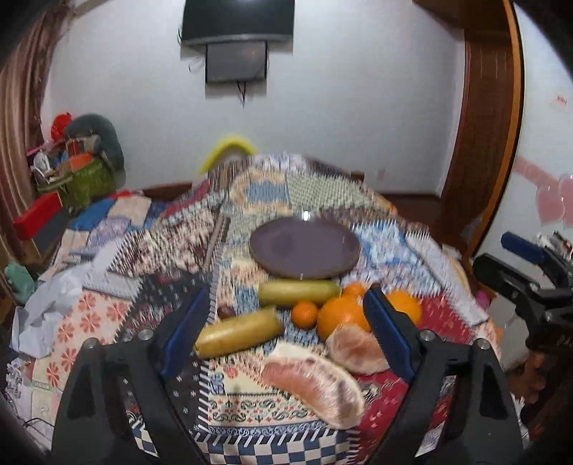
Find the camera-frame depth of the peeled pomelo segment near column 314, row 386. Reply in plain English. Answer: Maybe 169 mm.
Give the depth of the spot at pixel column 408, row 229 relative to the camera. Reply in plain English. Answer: Close to 472 mm.
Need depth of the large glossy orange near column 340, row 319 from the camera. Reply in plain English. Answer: I'd estimate 216 mm.
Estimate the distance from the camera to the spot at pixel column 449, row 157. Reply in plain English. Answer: It's 1762 mm away.
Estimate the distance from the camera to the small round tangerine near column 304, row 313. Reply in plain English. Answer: The small round tangerine near column 304, row 313 sits about 251 mm away.
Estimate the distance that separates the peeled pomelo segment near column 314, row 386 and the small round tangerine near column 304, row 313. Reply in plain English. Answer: approx 94 mm
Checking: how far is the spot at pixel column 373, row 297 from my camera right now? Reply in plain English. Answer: Looks like 101 mm.
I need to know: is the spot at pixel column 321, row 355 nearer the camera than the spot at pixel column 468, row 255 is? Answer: Yes.
